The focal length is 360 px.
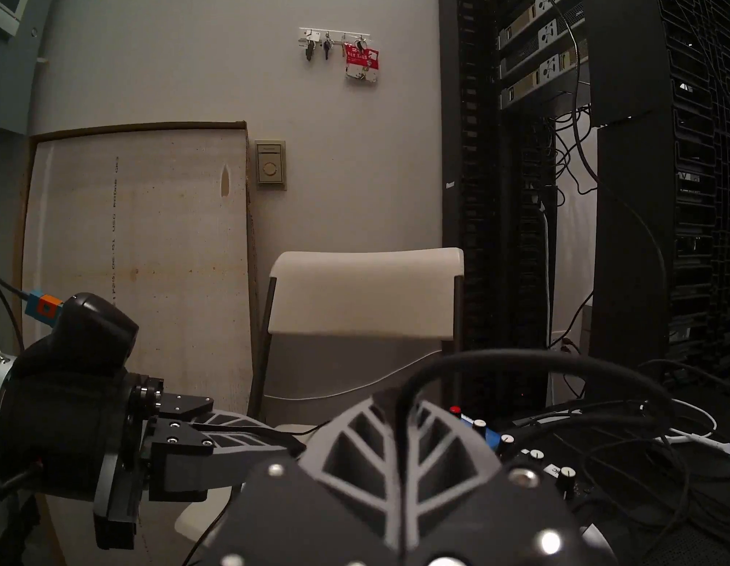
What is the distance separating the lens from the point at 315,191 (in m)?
1.087

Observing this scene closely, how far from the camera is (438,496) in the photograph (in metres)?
0.070

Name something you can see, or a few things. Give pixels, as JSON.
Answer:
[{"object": "black cable", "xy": [516, 360]}]

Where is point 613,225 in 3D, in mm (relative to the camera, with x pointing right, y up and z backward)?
(378, 93, -491)

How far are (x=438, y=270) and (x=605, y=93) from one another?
46.0 centimetres

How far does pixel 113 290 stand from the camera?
2.808 feet

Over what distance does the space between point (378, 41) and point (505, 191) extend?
0.622 meters

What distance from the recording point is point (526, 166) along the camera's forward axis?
3.481 feet

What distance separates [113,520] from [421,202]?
45.03 inches

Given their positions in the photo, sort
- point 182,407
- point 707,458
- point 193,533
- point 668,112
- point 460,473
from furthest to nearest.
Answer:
point 193,533 → point 668,112 → point 707,458 → point 182,407 → point 460,473

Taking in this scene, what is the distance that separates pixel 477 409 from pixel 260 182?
989mm

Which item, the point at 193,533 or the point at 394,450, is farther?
the point at 193,533

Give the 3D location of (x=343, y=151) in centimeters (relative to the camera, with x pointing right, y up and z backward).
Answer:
(-6.9, 40.4, -109.3)

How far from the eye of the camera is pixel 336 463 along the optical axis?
83 millimetres

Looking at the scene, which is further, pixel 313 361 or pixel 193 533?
pixel 313 361

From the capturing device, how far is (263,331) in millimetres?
861

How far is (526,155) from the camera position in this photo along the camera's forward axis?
41.56 inches

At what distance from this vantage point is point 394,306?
823mm
